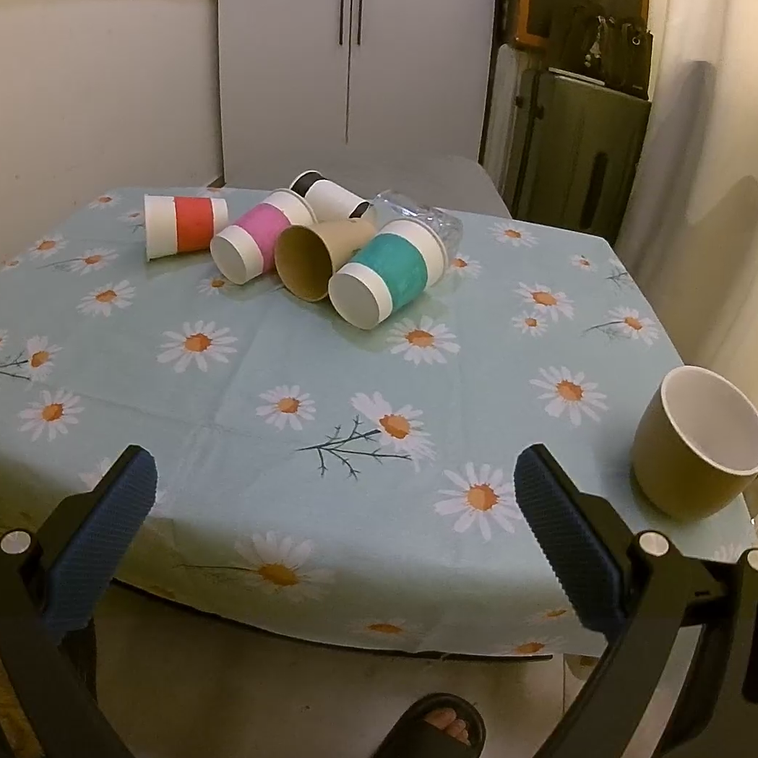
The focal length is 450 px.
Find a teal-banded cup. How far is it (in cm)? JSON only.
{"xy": [402, 261], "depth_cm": 35.9}
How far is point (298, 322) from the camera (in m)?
0.38
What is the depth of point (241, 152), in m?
1.65
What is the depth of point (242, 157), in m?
1.66
